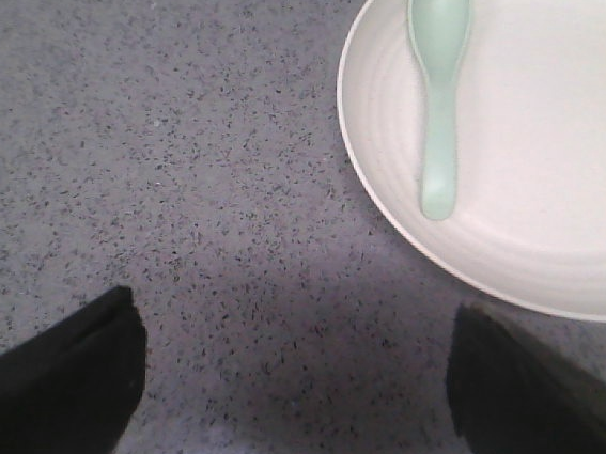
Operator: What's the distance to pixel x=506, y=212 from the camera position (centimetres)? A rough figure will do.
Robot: 27
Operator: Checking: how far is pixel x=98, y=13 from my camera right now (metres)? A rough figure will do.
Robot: 0.34
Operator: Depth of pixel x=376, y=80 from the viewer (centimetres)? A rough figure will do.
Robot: 29
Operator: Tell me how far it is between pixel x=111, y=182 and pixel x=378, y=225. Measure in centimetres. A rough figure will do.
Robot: 15
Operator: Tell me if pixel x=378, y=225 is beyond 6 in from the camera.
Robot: yes
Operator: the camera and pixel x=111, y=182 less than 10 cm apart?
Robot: no
